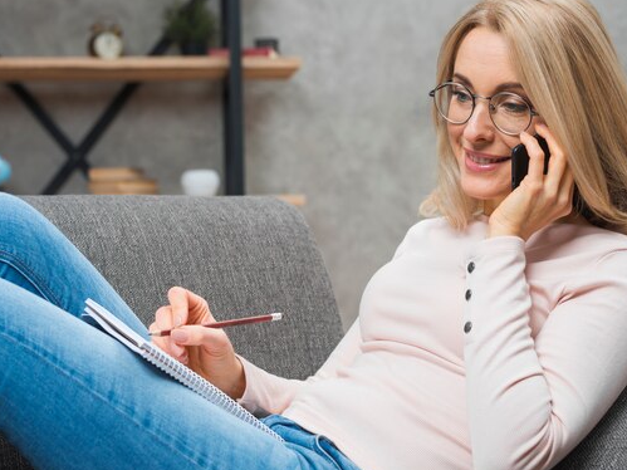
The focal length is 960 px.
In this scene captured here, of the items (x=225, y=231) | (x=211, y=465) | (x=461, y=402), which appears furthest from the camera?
(x=225, y=231)

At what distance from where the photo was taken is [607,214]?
125cm

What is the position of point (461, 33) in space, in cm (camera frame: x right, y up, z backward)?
(21, 28, -134)

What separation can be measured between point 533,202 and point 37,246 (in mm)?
622

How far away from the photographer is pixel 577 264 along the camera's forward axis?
1204mm

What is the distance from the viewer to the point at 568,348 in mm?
1095

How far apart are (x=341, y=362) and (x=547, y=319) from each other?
37cm

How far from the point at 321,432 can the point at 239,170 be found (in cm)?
209

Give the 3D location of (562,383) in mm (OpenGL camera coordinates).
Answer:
(282, -169, -1089)

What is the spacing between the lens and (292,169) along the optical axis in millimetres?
3587

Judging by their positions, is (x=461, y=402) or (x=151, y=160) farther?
(x=151, y=160)

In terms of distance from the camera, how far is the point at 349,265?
3.63m

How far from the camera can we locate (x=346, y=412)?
1228mm

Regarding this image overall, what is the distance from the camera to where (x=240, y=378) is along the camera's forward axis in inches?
53.6

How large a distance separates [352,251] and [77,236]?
2139mm

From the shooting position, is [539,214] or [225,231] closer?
[539,214]

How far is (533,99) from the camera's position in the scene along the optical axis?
1.20m

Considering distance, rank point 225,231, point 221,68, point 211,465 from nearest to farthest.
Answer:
point 211,465, point 225,231, point 221,68

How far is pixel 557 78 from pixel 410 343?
0.39 m

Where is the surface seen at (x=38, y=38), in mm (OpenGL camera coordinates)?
(-972, 695, -3404)

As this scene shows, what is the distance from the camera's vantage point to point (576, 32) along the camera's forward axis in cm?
121

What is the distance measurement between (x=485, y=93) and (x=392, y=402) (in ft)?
1.37

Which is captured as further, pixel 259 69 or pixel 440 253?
pixel 259 69
